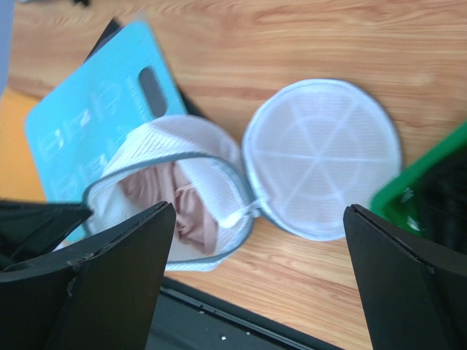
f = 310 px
1. Is the arm lined up on the bag at [200, 138], give or take 5 centimetres?
No
2. Where along the depth axis is the bag at [200, 138], counting from the camera?
29.8 centimetres
